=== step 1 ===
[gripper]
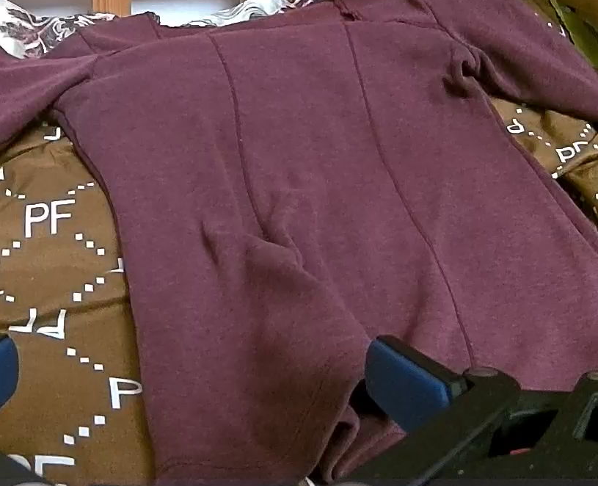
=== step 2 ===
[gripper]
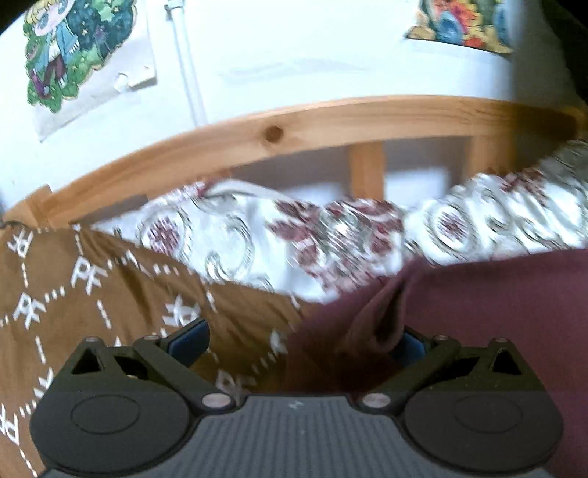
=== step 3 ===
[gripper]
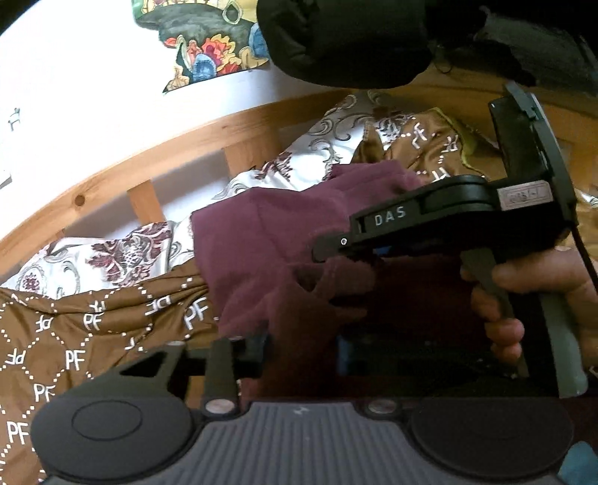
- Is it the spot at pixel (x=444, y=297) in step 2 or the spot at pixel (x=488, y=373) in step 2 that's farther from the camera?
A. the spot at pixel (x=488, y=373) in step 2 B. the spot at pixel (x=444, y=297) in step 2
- B. the spot at pixel (x=444, y=297) in step 2
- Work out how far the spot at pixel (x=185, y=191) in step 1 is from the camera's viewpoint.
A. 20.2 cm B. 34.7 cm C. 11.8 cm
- B. 34.7 cm
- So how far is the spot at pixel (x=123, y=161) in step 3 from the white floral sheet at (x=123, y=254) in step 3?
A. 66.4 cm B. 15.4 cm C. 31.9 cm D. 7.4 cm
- B. 15.4 cm
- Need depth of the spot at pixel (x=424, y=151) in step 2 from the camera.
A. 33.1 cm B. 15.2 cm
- A. 33.1 cm
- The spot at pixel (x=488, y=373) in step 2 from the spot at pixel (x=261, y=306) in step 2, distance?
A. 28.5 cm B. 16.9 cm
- B. 16.9 cm
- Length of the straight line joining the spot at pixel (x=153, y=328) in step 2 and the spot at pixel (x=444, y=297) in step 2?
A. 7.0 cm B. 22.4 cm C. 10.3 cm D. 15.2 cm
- B. 22.4 cm
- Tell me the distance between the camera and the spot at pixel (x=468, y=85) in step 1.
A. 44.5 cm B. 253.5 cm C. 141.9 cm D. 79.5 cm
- A. 44.5 cm
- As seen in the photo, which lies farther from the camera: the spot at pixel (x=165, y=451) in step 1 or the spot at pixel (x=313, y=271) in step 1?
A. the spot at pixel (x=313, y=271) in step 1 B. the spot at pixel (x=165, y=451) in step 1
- A. the spot at pixel (x=313, y=271) in step 1
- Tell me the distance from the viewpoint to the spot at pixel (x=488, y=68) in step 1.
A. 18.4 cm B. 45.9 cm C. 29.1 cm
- B. 45.9 cm
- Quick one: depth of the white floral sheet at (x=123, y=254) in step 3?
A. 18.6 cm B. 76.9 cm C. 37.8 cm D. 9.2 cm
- C. 37.8 cm
